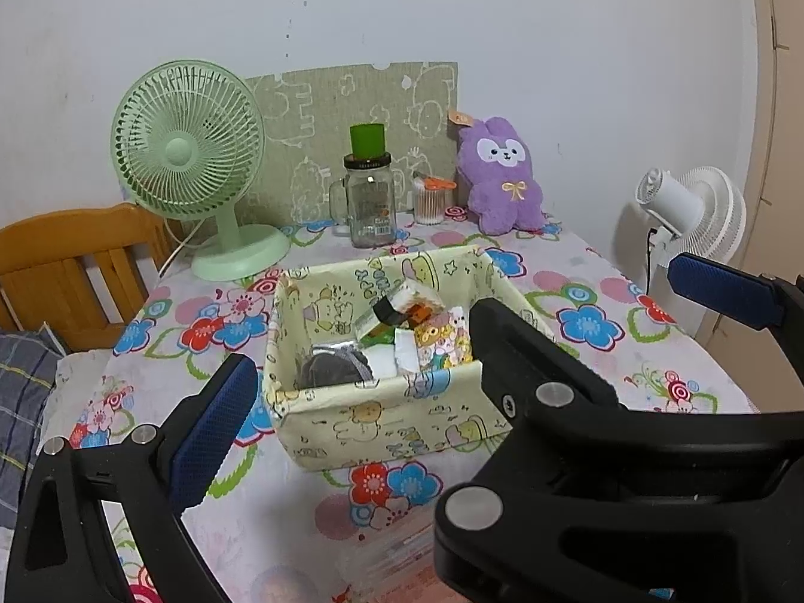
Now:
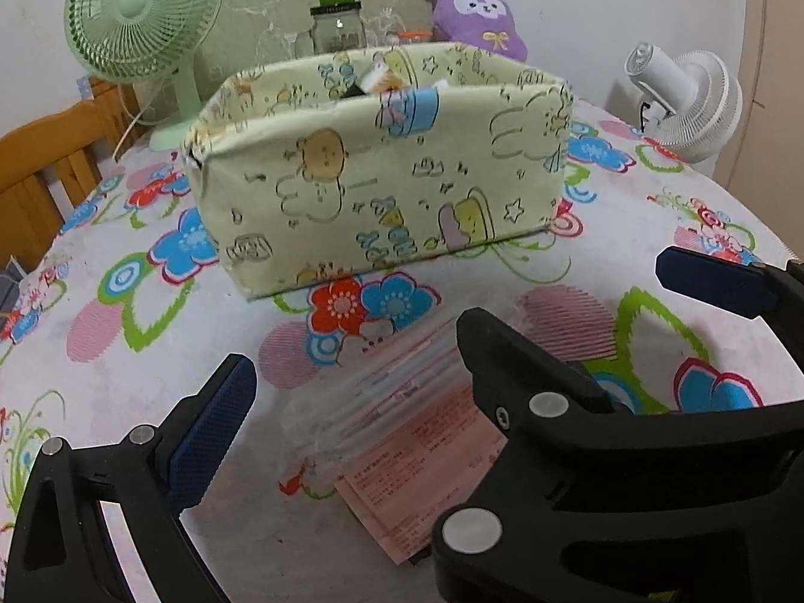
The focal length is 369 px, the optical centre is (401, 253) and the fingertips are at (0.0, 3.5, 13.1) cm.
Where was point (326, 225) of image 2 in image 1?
[366, 443]
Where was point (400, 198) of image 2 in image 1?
[418, 426]
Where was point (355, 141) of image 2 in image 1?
[389, 403]
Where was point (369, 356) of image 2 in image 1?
[394, 528]
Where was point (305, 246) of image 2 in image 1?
[351, 453]
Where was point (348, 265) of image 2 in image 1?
[378, 459]
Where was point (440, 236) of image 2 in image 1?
[446, 441]
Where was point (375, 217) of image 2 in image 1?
[400, 437]
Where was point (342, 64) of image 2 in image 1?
[376, 270]
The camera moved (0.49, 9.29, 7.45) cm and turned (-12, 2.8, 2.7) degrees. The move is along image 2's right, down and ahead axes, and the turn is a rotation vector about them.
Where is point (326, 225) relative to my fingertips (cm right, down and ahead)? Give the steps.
In image 1: (366, 443)
Lens distortion: too large to triangulate
Depth ≈ 17.1 cm
Right of the camera = (x - centre x) * depth / focal length = (326 - 401) * 17.1 / 369 = -3.5 cm
Down from the camera = (y - centre y) * depth / focal length = (225 - 253) * 17.1 / 369 = -1.3 cm
From the fingertips = (right, down, depth) - fingertips = (-3.5, -1.3, 17.1) - (0.0, 3.5, 13.1) = (-3.5, -4.8, 4.0) cm
Would the fingertips close on that exact spot? no
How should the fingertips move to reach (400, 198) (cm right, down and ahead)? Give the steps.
In image 1: (418, 426)
Lens distortion: too large to triangulate
Depth ≈ 17.6 cm
Right of the camera = (x - centre x) * depth / focal length = (400 - 401) * 17.6 / 369 = 0.0 cm
Down from the camera = (y - centre y) * depth / focal length = (198 - 253) * 17.6 / 369 = -2.6 cm
From the fingertips = (right, down, depth) - fingertips = (0.0, -2.6, 17.6) - (0.0, 3.5, 13.1) = (0.0, -6.1, 4.5) cm
Would the fingertips close on that exact spot? no
